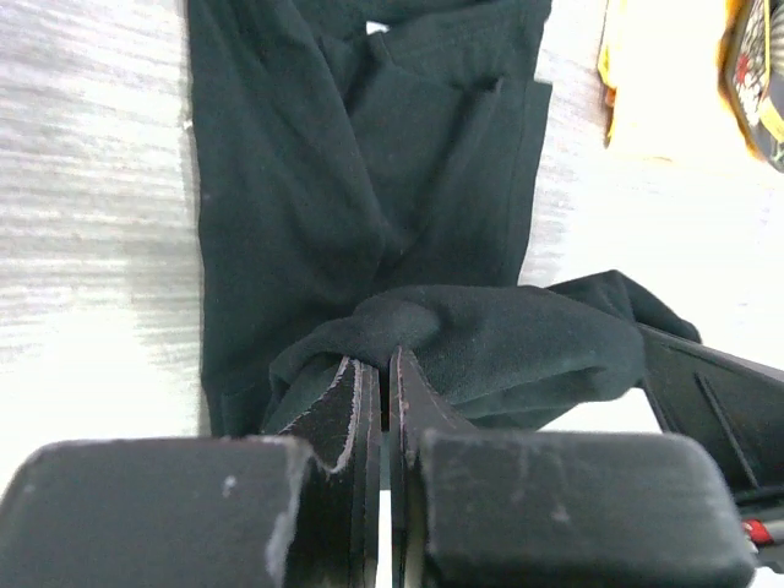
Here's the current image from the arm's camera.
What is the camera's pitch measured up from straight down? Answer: about 37 deg
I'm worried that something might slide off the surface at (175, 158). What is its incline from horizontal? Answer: about 0 deg
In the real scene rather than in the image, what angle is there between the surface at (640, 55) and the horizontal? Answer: about 2 deg
